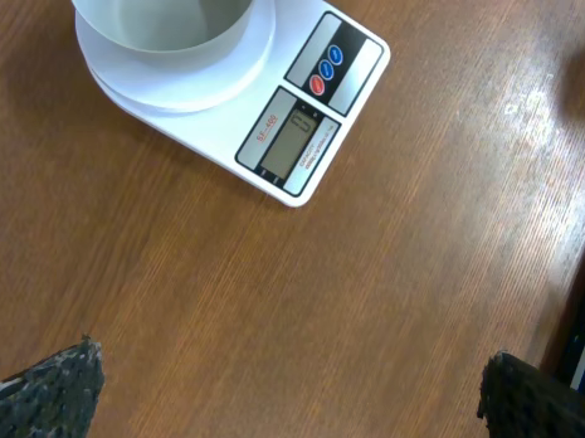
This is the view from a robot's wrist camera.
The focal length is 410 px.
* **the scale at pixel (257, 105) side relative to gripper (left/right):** Left.
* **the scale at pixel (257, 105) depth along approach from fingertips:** 24.0 centimetres.
